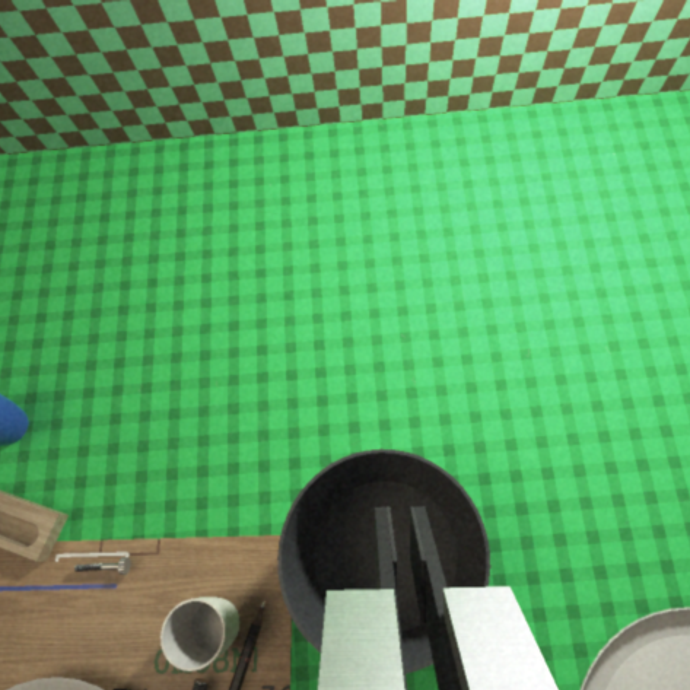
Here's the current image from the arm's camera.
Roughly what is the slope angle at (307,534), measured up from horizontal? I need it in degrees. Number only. 82
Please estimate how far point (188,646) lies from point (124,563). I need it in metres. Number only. 0.089
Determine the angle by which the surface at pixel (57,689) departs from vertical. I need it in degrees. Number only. 63
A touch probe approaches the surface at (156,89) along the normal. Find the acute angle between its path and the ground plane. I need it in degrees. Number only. 0
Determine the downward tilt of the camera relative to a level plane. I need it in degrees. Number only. 69
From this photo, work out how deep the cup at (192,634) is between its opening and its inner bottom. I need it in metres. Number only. 0.054
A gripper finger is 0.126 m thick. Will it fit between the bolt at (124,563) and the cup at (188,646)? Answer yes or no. no
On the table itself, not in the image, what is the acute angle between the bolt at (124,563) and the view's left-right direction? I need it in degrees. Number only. 2
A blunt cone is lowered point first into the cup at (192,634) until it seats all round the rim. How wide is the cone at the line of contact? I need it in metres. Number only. 0.045
